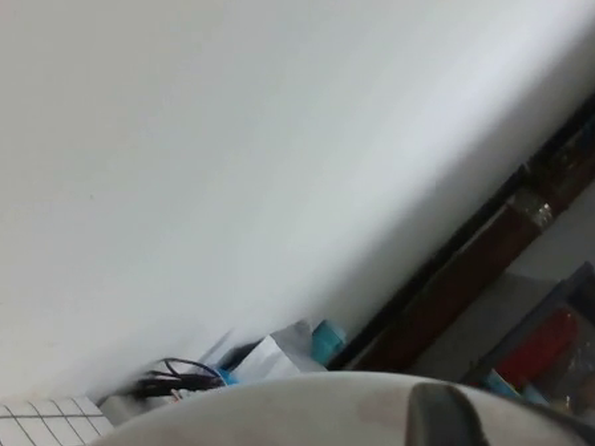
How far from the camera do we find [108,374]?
85.2 cm

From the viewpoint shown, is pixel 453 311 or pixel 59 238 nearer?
pixel 59 238

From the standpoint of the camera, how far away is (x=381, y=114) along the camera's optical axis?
0.860m

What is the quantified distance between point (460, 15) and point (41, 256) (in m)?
0.484

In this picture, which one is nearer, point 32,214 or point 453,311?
point 32,214

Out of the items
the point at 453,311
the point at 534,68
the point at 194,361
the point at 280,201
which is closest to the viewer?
the point at 280,201

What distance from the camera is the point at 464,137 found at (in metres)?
1.171

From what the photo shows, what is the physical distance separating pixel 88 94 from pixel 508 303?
1.539m

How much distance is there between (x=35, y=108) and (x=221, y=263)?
1.332 feet

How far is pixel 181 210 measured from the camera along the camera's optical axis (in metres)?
0.684

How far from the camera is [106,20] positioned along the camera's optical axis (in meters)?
0.443

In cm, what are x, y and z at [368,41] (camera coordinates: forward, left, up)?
(70.3, -6.2, 15.9)

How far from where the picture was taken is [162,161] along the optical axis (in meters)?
0.597

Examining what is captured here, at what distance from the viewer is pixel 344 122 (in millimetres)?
801

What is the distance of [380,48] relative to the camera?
0.733 metres

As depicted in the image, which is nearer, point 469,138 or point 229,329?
point 229,329

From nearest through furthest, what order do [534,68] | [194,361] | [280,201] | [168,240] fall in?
[168,240] → [280,201] → [194,361] → [534,68]

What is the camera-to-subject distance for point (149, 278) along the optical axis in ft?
2.417

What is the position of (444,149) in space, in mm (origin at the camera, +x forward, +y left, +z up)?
(1141, -208, 105)

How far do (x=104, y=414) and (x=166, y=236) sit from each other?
1.044ft

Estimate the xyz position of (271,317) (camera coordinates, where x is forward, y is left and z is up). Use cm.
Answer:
(112.7, 3.7, -13.5)

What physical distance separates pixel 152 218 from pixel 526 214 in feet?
4.503

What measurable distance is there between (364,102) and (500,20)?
22.5 cm
